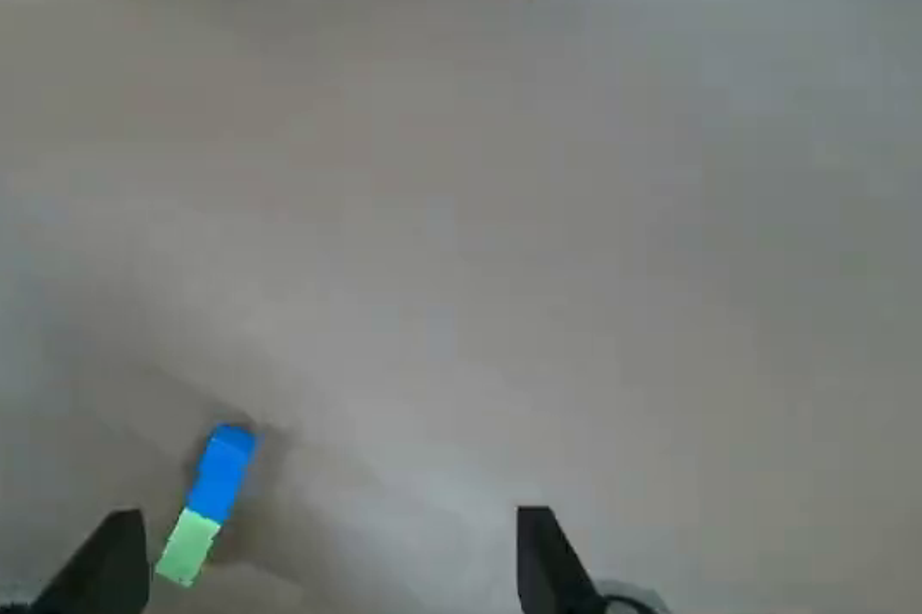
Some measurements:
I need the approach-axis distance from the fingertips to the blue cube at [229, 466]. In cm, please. 14.4 centimetres.
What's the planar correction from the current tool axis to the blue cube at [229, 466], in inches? 2.3 inches left, 1.9 inches down.
